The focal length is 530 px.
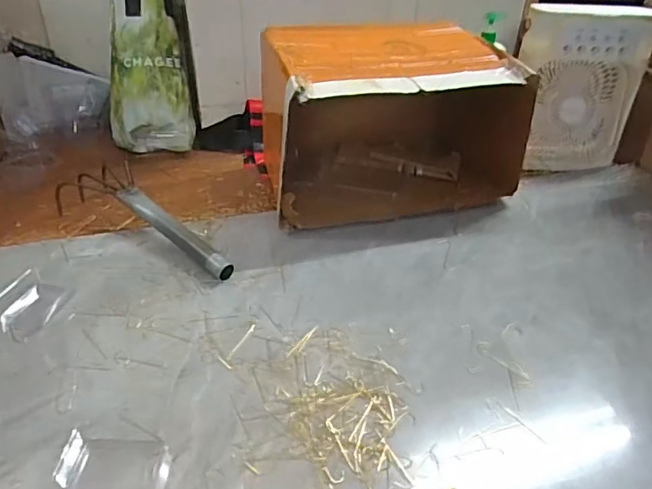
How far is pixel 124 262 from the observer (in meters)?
0.660

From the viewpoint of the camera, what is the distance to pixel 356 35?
31.46 inches

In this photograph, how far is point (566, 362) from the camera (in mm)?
539

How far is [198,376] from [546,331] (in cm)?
37.4

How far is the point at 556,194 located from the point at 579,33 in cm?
25.0

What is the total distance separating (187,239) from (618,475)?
19.82 inches

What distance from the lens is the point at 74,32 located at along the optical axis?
0.951m

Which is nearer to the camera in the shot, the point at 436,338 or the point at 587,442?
the point at 587,442

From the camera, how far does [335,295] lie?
0.616m

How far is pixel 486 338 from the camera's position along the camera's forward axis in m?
0.571

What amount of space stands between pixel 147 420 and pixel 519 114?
0.602 metres

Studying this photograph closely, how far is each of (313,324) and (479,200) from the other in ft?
1.151

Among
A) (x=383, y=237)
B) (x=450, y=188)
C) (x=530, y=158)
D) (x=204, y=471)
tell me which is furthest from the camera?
(x=530, y=158)

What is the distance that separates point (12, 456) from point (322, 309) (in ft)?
1.048

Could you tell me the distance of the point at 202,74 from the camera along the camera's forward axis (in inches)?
36.62

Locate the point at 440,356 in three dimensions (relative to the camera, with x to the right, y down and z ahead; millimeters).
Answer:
(119, 116, 547)

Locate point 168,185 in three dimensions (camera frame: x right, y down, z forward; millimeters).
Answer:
(-256, -96, 857)

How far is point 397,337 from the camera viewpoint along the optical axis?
0.562m

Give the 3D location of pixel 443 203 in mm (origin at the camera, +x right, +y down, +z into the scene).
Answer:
(174, -60, 777)

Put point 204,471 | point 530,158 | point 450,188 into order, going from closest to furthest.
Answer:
point 204,471, point 450,188, point 530,158

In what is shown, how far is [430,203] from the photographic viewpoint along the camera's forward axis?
0.783 metres

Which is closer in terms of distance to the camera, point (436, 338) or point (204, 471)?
point (204, 471)

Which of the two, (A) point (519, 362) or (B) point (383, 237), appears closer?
(A) point (519, 362)
